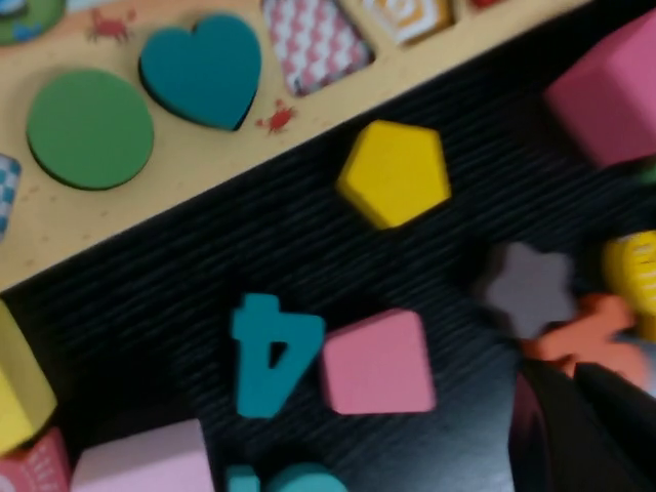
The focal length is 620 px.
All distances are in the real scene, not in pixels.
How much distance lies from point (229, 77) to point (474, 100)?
87 millimetres

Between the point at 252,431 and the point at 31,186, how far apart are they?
0.317 feet

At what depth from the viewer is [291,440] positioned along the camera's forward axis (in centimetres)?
19.8

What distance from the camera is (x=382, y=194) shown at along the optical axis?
198 millimetres

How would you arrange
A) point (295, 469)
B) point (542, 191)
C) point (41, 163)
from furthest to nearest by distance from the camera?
point (542, 191) > point (295, 469) > point (41, 163)

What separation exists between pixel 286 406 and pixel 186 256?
57 millimetres

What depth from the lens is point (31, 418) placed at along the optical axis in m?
0.157

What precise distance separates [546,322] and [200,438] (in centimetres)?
12.0

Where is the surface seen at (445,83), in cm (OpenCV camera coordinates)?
(4.0, -5.9, 21.7)

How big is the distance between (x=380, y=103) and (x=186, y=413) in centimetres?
11.5

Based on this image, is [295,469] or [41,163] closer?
[41,163]

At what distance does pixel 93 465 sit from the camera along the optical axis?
157 millimetres

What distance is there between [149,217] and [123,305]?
0.089 ft

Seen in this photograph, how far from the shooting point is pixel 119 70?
7.24 inches

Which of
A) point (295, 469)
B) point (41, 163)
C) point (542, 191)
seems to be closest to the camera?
point (41, 163)

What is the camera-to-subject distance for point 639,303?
0.737 ft

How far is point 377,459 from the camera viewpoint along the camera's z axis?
0.206 metres

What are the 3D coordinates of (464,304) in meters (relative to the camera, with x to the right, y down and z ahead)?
(0.047, 0.018, 0.217)

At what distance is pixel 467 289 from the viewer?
0.218m

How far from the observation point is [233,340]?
7.59 inches

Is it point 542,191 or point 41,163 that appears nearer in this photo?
point 41,163

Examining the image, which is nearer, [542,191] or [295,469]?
[295,469]

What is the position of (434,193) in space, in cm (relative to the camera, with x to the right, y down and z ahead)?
(3.4, -1.9, 20.3)
